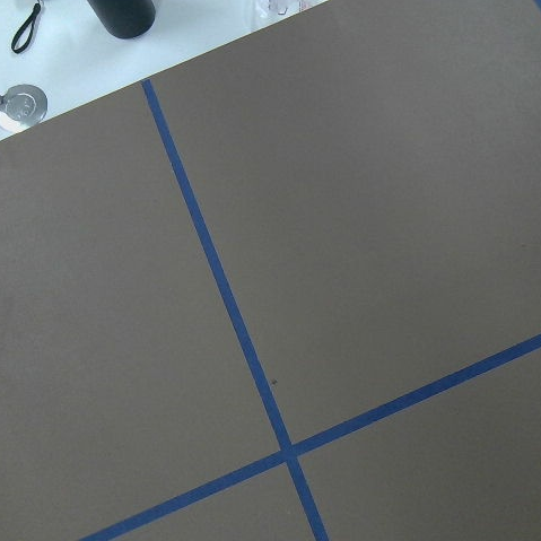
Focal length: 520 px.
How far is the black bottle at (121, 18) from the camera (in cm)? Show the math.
Actual size ≈ 6.7 cm
Endpoints: (99, 18), (154, 18)
Size in the image = 154 − 99 = 55 px
Distance = focal length × actual size ÷ size in the image = 520 × 6.7 ÷ 55 = 63.3 cm
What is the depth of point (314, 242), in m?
0.486
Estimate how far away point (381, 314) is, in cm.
46.3
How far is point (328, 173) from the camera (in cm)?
50.3
